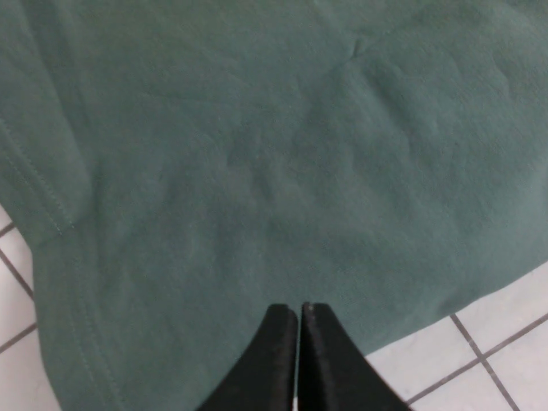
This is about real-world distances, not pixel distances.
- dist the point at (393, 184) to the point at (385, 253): 3 centimeters.
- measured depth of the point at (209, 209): 22 centimeters.
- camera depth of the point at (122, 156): 22 centimeters.
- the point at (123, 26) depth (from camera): 21 centimeters.
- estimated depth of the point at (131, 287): 22 centimeters.
